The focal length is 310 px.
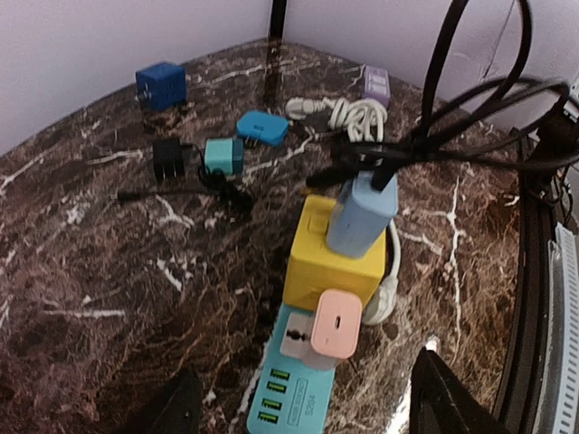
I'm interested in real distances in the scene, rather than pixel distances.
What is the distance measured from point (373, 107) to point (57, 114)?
542mm

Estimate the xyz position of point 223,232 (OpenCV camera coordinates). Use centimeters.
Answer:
(-5.7, 1.4, 30.3)

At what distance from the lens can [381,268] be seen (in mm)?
180

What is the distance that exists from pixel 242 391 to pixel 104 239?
0.199 metres

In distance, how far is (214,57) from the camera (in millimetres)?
626

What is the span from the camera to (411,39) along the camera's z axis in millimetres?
648

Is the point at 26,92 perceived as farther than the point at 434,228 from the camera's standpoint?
Yes

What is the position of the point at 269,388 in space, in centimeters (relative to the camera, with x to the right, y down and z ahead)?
(-0.9, 11.2, 18.5)

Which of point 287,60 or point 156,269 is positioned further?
point 287,60

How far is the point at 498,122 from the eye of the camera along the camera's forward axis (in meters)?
0.641

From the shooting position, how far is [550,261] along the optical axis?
1.046ft

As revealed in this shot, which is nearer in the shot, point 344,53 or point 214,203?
point 214,203

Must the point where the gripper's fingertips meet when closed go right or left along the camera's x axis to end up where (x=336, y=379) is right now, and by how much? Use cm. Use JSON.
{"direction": "right", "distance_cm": 3.9}

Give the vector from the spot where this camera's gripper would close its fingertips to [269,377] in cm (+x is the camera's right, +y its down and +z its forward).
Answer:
(-1.1, 5.2, 9.6)

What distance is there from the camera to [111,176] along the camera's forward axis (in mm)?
340

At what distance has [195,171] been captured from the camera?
0.359m

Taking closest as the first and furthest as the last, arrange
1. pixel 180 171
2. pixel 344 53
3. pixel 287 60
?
pixel 180 171 < pixel 287 60 < pixel 344 53

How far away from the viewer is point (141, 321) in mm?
231

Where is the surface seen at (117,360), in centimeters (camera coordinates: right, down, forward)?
(-13.1, 11.3, 20.5)

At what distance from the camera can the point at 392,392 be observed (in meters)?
0.211

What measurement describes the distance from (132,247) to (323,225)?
19.1 centimetres

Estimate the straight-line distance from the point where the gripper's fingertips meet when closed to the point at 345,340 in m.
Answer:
0.086

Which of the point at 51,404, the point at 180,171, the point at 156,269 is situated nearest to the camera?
the point at 51,404

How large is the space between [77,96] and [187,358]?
19.99 inches

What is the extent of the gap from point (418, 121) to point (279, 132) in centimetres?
29.0

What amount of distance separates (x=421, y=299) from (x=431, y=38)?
66.5 centimetres

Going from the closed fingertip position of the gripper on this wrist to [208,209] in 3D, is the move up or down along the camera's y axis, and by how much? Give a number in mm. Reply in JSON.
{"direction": "up", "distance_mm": 64}
